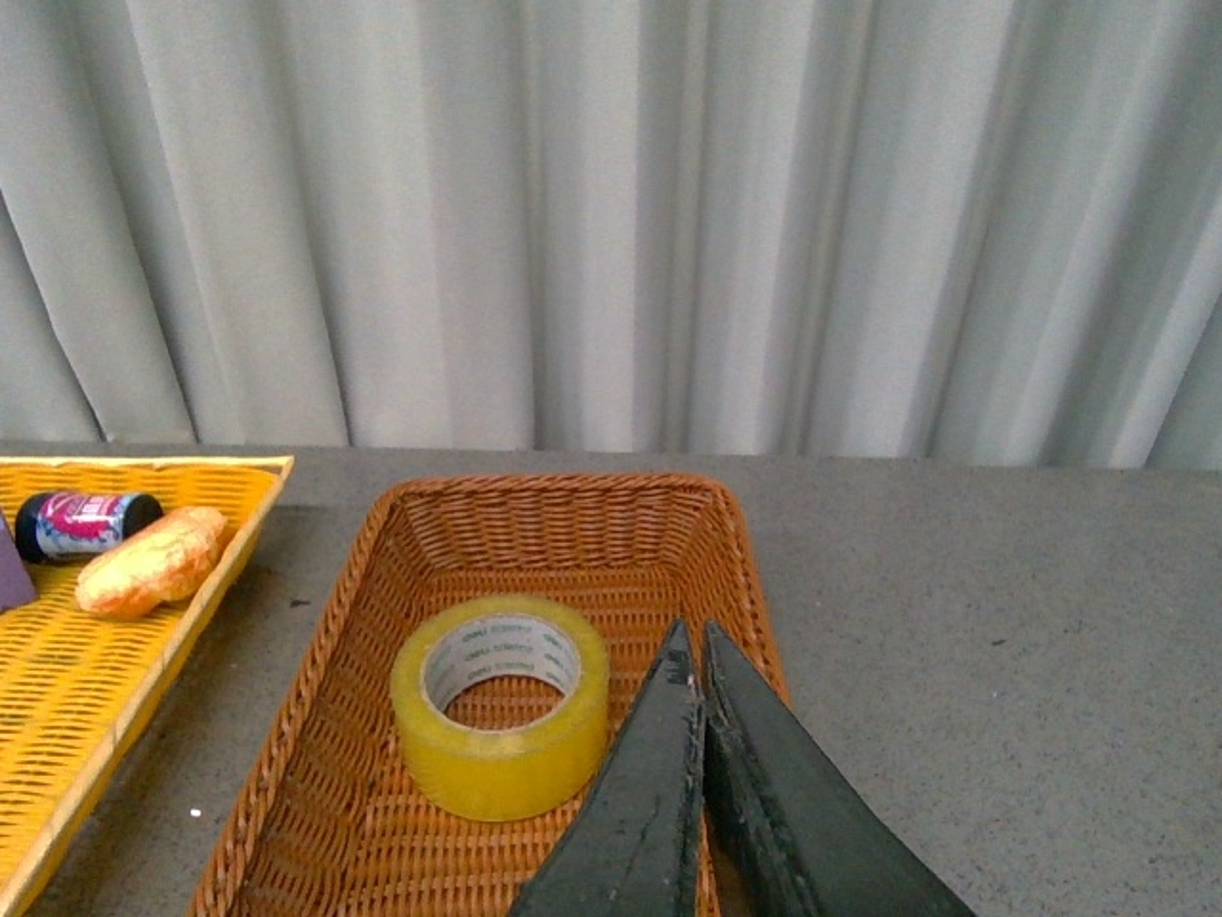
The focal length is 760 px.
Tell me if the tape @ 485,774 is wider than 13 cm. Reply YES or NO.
NO
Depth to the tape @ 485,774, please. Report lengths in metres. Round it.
approximately 0.34 m
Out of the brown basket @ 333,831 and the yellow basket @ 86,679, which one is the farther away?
the yellow basket
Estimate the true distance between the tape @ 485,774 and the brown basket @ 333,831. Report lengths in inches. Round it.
approximately 3 in
